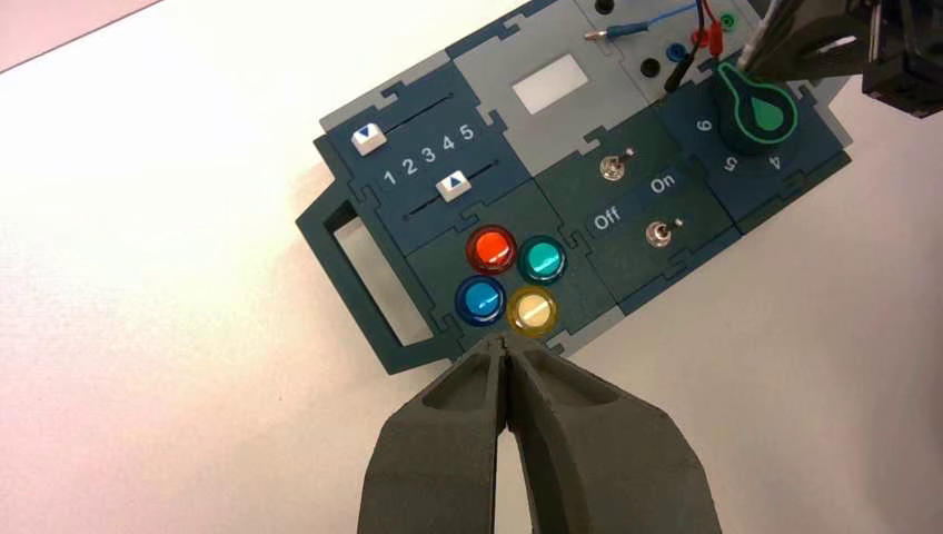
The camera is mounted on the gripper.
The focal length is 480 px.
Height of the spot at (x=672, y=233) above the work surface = 3.3 in
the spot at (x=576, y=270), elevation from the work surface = 3.3 in
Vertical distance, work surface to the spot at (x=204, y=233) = 0.0 in
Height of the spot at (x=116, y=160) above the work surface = 0.0 in
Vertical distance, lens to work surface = 15.4 in
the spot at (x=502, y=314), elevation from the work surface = 3.4 in
